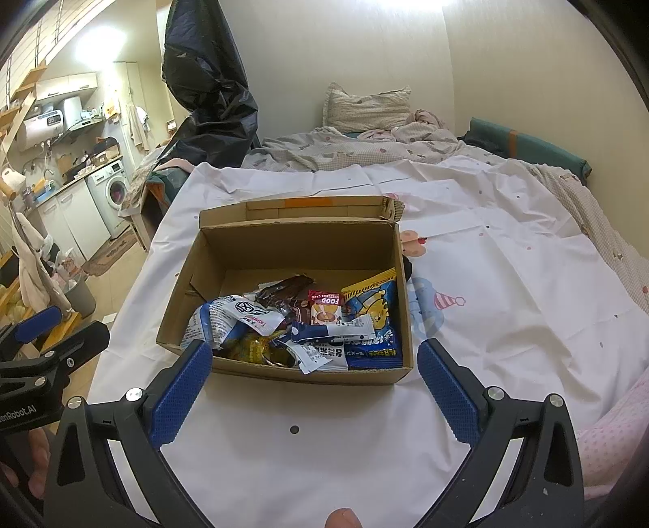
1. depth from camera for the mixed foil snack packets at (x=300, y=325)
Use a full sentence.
The camera sees the mixed foil snack packets at (x=300, y=325) at a depth of 256 millimetres.
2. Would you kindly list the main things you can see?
Cardboard box, wrappers, white sheet, pillow, black plastic bag, washing machine, gripper jaws
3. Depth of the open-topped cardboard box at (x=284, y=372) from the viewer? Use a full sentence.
The open-topped cardboard box at (x=284, y=372) appears at a camera distance of 233 millimetres.
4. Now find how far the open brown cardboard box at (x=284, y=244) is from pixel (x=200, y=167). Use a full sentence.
The straight-line distance between pixel (x=200, y=167) and the open brown cardboard box at (x=284, y=244) is 499 millimetres.
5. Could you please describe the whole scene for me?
An open cardboard box holding crumpled, colourful wrappers sits on a white sheet spread over what looks like a bed. Black gripper jaws with blue pads reach in from the lower edge of the view. Behind, there is a pillow with rumpled bedding, a hanging black plastic bag, and a kitchen area with a washing machine on the left.
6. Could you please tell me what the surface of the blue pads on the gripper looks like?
The blue pads have a fine, textured surface that looks like a grid of tiny bumps.
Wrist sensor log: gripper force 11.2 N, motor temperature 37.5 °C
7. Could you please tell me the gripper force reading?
The gripper force reading is 11.2 N.
